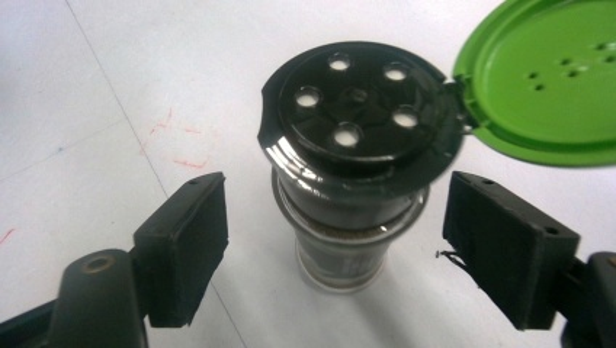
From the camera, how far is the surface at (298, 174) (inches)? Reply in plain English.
Maybe 2.4 in.
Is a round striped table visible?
no
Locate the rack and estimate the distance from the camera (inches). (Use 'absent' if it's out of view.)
absent
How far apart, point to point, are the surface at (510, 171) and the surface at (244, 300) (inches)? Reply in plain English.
It comes to 6.0 in.
